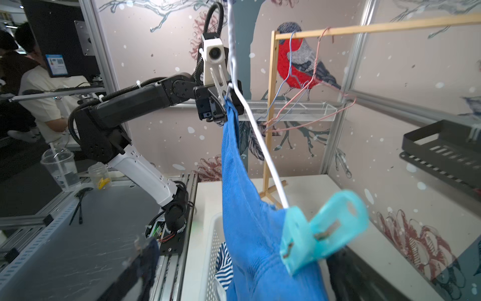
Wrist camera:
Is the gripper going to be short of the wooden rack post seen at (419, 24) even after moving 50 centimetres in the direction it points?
nope

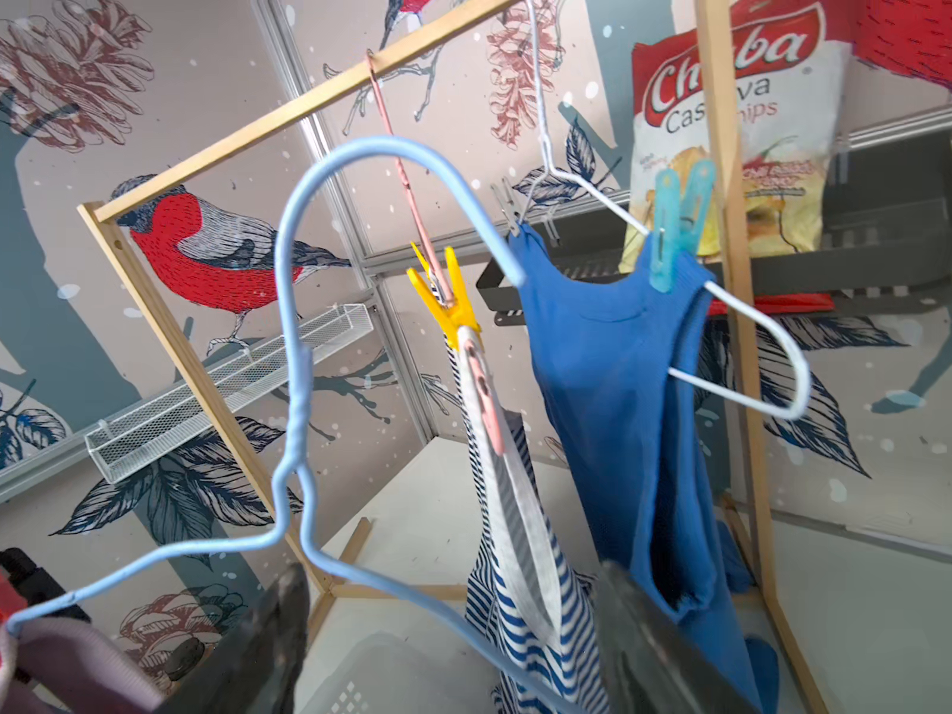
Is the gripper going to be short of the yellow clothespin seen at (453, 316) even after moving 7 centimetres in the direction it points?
yep

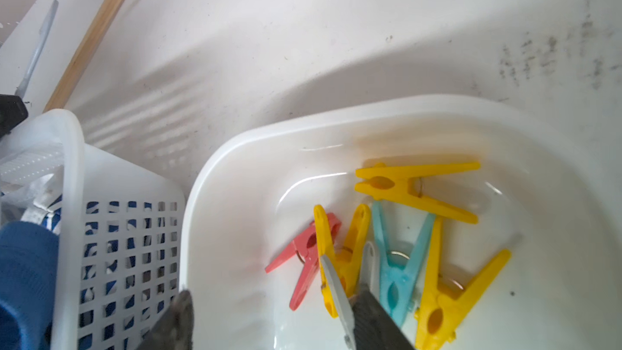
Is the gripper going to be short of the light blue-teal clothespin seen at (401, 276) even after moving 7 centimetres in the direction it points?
nope

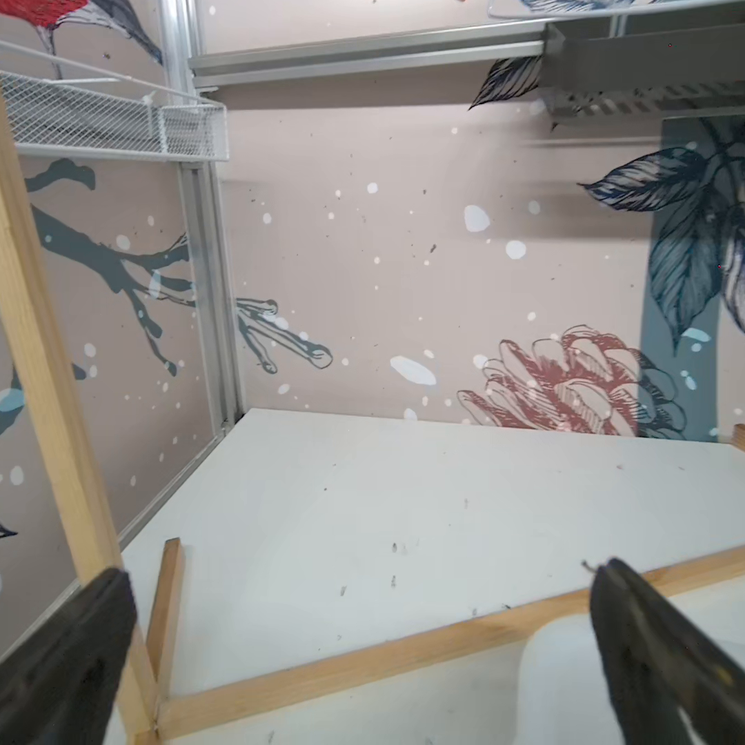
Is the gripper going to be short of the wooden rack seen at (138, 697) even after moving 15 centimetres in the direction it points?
nope

